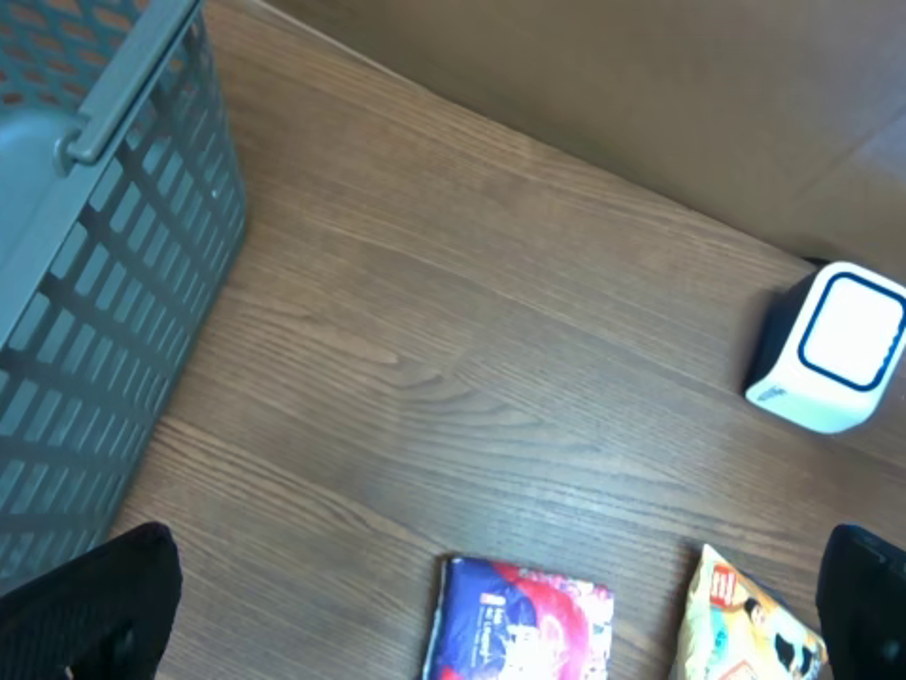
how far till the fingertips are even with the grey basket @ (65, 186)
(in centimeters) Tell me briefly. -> Close to 18.5 centimeters.
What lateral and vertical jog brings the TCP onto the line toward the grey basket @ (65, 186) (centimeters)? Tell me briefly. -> Shift 17.7 centimeters left and 1.9 centimeters up.
